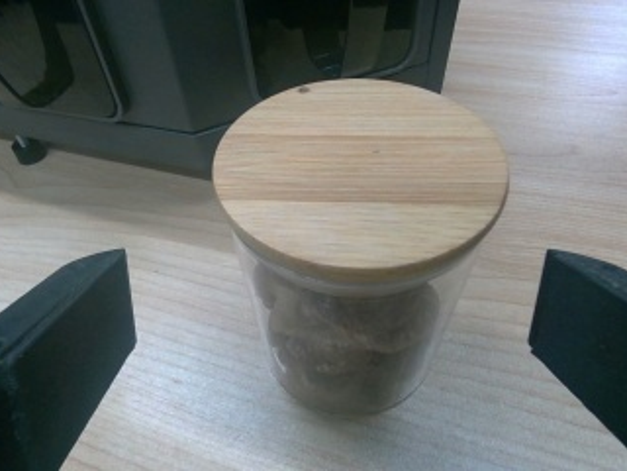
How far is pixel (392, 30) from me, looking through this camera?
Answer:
180 mm.
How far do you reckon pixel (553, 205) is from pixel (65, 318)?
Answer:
194 mm.
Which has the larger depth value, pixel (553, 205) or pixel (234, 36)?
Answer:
Pixel (553, 205).
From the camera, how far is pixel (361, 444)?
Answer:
131 mm.
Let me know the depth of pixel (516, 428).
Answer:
132 mm.
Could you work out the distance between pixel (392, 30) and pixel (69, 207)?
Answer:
173 mm.
